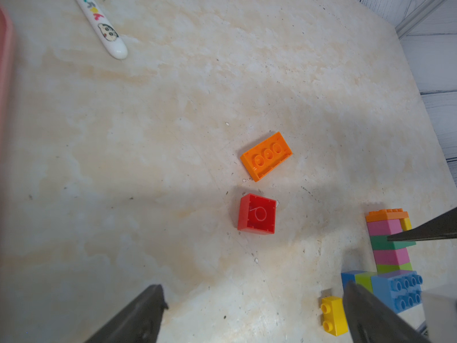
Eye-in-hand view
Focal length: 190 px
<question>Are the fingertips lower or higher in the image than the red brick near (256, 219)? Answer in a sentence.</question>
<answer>The fingertips are lower in the image.</answer>
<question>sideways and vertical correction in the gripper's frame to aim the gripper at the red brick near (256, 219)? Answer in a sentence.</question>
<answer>It's 6 mm right and 23 mm down in the gripper's frame.</answer>
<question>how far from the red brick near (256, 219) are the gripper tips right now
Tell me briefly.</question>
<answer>I'd put it at 88 mm.</answer>
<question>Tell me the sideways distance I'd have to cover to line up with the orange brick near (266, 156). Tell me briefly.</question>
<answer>Roughly 19 mm right.</answer>
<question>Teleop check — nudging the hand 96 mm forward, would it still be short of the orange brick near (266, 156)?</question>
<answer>Yes.</answer>
